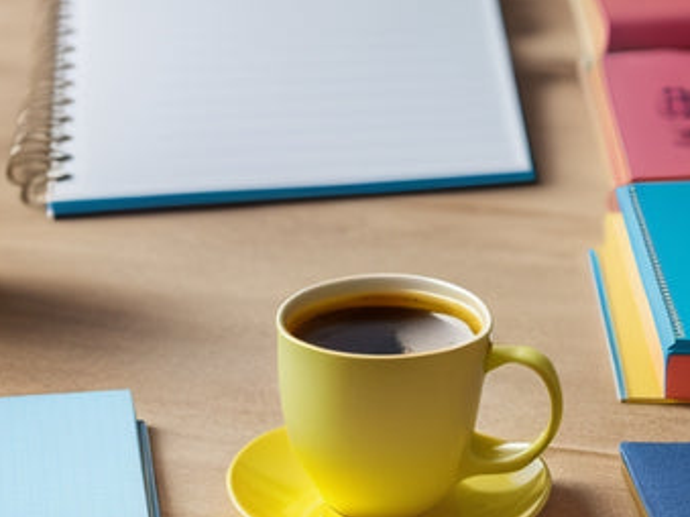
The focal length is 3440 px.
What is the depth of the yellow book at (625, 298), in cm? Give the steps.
Opposite edges: (604, 216), (649, 404)
True size: about 8.7 cm
Size in pixels = sqrt((649 - 604)^2 + (404 - 216)^2) = 193 px
Distance from the camera = focal length * true size / size in pixels = 3440 * 8.7 / 193 = 155.1 cm
